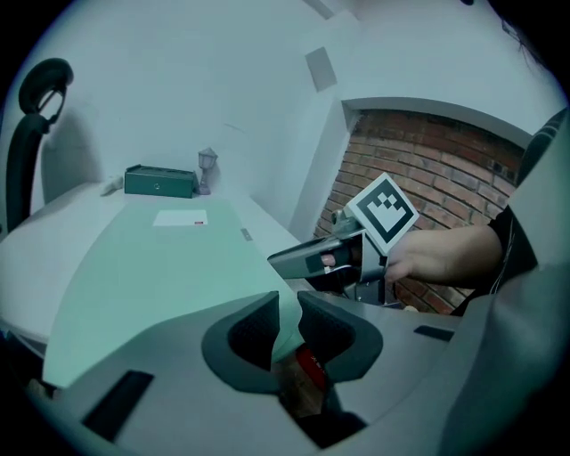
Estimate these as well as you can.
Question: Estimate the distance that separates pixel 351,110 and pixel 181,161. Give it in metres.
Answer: 0.878

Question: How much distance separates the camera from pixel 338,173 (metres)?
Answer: 0.703

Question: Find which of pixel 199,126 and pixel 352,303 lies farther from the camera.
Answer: pixel 199,126

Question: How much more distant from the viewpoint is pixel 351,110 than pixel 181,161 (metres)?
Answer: 0.123

